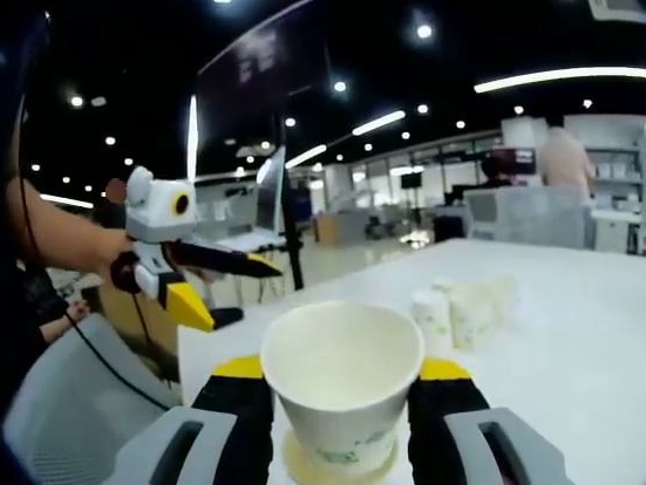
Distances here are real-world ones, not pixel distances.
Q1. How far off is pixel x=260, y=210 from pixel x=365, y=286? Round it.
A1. 17 inches

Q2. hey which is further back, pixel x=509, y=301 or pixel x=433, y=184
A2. pixel x=433, y=184

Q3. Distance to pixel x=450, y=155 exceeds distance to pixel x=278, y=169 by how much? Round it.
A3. 178 inches

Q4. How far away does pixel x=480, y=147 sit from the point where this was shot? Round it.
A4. 185 inches

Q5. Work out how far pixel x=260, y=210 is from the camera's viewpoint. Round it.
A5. 32 inches

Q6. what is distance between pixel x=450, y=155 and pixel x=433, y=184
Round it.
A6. 35 inches

